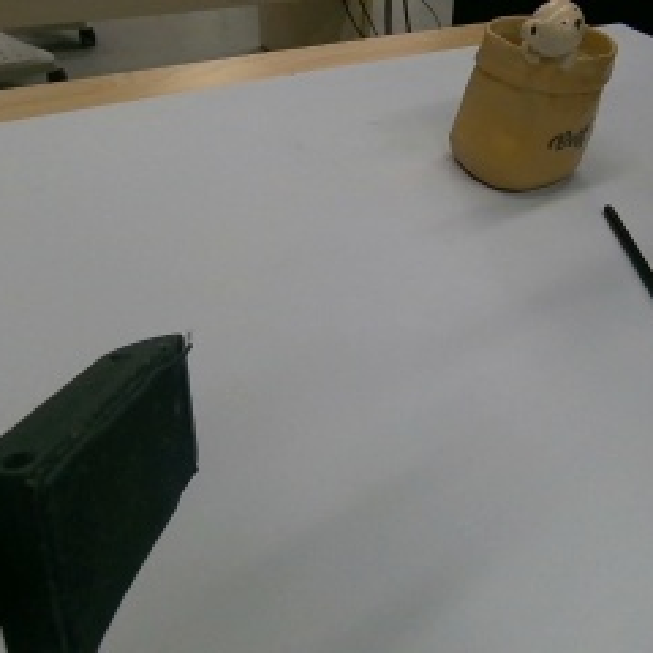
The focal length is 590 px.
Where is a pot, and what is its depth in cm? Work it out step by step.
Position in the image: (531, 107)
Edges: (469, 83), (595, 125)
Size in pixels = √((595 − 469)² + (125 − 83)²) = 133 px
Actual size ≈ 7.7 cm
Depth = focal length × actual size ÷ size in pixels = 590 × 7.7 ÷ 133 = 34.2 cm
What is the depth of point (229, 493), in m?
0.192
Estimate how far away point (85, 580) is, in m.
0.063
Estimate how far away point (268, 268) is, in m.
0.277
